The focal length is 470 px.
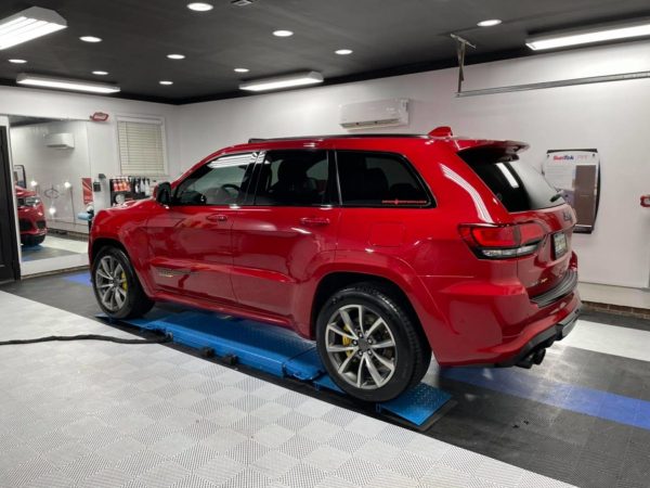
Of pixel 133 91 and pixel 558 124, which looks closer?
pixel 558 124

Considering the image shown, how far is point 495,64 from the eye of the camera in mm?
5473

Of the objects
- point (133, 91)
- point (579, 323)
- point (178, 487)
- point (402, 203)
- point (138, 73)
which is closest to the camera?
point (178, 487)

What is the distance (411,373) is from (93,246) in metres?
3.41

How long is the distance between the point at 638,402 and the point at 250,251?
2.71 metres

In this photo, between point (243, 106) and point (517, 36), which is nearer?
point (517, 36)

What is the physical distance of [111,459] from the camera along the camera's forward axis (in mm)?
2432

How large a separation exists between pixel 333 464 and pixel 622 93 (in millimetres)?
4569

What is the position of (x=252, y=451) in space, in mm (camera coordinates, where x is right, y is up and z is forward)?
(-380, -1094, 2498)

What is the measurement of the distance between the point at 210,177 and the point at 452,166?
2157mm

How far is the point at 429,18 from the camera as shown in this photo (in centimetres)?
418

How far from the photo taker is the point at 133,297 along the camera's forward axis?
4336 mm

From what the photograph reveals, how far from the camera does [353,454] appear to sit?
246 cm

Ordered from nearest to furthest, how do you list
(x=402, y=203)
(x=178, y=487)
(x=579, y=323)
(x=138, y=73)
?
(x=178, y=487) → (x=402, y=203) → (x=579, y=323) → (x=138, y=73)

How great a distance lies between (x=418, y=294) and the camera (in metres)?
2.57

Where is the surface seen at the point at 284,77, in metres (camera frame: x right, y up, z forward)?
(-0.56, 2.28, 6.49)

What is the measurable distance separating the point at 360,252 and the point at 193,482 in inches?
57.4

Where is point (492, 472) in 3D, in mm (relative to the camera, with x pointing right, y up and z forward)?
(817, -1113, 2312)

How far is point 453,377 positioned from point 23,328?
13.1 feet

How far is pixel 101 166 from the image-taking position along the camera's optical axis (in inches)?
304

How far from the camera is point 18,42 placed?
167 inches

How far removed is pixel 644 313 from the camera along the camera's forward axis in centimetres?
484

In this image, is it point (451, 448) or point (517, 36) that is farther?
point (517, 36)
